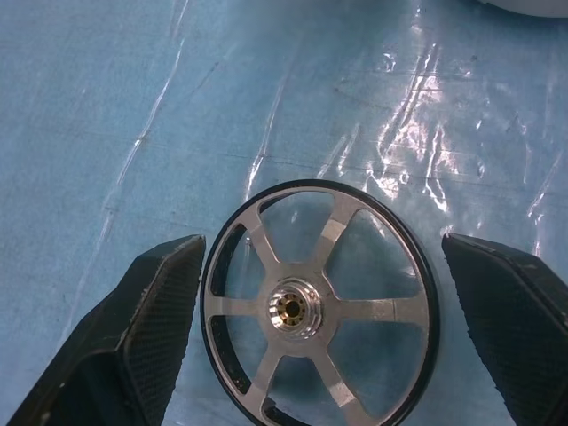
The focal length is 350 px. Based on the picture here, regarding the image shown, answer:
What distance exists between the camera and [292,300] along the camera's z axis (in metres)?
0.11

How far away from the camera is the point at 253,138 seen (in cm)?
15.6

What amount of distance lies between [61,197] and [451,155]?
0.18 metres

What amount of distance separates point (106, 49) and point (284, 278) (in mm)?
165

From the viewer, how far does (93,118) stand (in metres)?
0.18

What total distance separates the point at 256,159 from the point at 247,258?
4.5 cm

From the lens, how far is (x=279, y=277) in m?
0.11

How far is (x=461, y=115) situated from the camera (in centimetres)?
13.6

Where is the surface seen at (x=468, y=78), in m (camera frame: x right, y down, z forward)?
(0.075, -0.056, 0.139)

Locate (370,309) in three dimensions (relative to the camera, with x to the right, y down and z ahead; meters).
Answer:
(0.025, 0.027, 0.100)

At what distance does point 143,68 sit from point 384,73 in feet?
0.40

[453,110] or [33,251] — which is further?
[33,251]

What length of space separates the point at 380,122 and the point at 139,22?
14.0 cm

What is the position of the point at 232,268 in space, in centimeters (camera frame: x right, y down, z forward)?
(-2.0, 2.1, 13.8)

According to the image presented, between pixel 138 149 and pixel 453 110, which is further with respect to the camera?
pixel 138 149

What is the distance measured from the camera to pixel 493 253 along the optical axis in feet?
0.26

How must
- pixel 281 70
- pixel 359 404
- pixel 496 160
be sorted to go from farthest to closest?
pixel 281 70 > pixel 496 160 > pixel 359 404

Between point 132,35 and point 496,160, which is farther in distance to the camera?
point 132,35

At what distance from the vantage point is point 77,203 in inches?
6.69

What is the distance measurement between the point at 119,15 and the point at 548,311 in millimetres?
226

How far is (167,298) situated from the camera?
75mm

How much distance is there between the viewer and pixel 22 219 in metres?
0.17

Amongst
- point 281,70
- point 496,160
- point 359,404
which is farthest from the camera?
point 281,70
